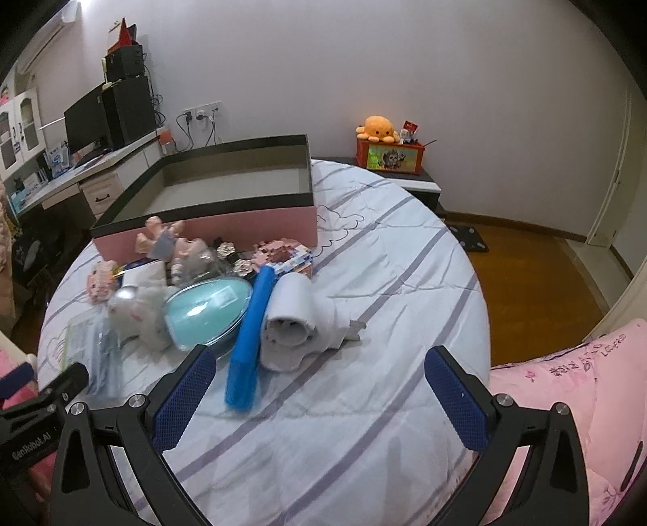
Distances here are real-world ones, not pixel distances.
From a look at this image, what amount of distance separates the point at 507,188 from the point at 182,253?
1957 mm

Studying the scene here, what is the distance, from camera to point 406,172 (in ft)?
3.72

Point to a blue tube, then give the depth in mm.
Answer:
[251,336], 154 mm

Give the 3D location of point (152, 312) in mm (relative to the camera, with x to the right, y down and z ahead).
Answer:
(-121, 25, 152)

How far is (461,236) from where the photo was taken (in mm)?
1399

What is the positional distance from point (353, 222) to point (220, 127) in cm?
129.6

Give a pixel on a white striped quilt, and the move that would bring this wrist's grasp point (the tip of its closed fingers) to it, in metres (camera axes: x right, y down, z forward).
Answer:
[364, 405], offset (0.028, 0.043, 0.011)

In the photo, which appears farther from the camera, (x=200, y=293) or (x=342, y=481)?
(x=200, y=293)

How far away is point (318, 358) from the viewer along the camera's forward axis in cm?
16.6

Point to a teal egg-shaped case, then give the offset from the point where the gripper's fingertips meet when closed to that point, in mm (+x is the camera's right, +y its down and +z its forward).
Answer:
[206, 310], offset (-81, -14, 35)

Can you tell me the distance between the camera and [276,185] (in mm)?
345

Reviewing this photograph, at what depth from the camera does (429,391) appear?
143 millimetres

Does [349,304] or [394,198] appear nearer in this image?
[349,304]

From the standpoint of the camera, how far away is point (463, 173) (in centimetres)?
130.4

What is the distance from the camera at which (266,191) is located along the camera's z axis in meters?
0.34

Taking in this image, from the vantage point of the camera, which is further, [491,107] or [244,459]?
[491,107]

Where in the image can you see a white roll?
(295, 320)

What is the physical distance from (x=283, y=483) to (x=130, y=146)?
1353mm

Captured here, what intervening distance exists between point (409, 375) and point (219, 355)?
0.440 ft

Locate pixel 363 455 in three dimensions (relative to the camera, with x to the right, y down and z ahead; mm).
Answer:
(26, 104, 117)

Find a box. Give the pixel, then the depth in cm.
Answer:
(388, 146), 103.7 cm

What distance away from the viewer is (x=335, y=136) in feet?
3.95
